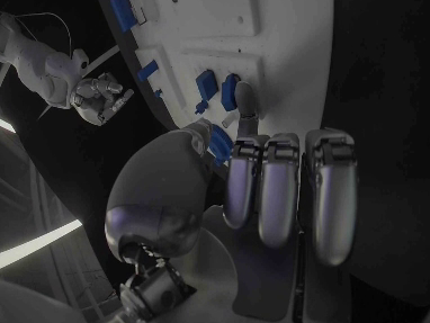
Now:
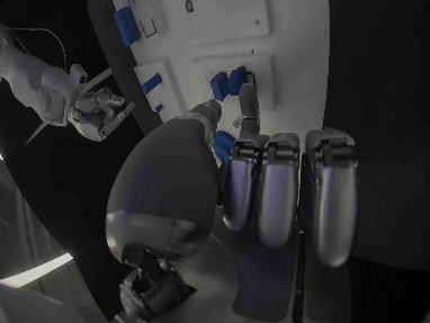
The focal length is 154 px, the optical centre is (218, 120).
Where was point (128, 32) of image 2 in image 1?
[125, 17]
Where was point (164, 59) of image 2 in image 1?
[160, 46]
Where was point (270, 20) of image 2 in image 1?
[257, 18]
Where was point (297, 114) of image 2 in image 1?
[289, 126]
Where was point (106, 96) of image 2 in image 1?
[105, 83]
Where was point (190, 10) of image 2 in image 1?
[175, 0]
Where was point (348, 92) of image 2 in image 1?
[350, 116]
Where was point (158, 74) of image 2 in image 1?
[154, 61]
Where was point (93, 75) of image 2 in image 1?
[104, 50]
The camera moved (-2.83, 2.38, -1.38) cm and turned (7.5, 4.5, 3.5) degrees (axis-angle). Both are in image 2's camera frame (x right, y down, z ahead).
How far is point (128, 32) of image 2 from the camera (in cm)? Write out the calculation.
In image 1: (125, 17)
Lens distortion: too large to triangulate
Estimated depth ≈ 24.4 cm
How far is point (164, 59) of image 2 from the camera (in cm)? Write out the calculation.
In image 1: (160, 46)
Lens distortion: too large to triangulate
Estimated depth ≈ 24.8 cm
